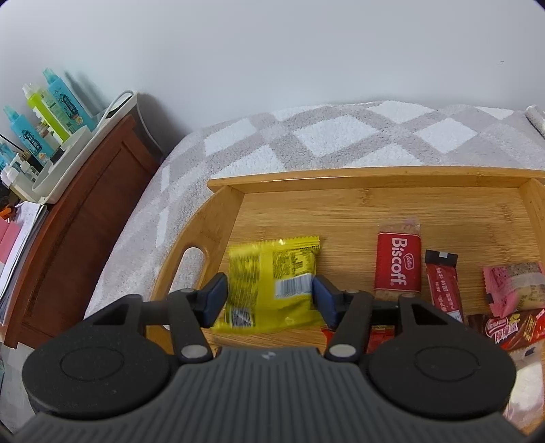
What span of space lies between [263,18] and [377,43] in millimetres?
175

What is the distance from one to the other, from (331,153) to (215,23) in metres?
0.28

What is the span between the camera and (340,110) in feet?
1.19

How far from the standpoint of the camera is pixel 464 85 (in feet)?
0.92

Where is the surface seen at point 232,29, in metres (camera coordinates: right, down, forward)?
(-0.059, -0.298, 0.321)

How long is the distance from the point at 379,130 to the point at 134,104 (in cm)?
46.2

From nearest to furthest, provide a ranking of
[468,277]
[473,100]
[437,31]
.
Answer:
[468,277] < [437,31] < [473,100]

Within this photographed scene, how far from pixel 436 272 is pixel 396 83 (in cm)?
32.9

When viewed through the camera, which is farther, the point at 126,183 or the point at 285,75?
the point at 126,183

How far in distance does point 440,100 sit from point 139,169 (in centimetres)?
57.3

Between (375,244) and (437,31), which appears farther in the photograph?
(437,31)

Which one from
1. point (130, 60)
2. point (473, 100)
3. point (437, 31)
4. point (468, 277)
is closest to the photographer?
point (468, 277)

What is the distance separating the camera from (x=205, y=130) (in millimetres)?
473

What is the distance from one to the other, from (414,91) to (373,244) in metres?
0.31

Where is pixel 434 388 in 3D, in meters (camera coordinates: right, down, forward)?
(0.036, 0.038, 0.037)

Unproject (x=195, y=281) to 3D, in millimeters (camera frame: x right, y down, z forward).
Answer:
(-67, 59, 219)

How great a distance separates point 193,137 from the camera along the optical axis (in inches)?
18.73

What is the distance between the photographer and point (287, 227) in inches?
8.95

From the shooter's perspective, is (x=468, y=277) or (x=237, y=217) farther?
(x=237, y=217)

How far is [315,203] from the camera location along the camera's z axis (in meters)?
0.23

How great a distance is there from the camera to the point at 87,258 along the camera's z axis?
346 millimetres

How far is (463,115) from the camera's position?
0.27 m

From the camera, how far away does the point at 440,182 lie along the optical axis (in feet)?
0.62
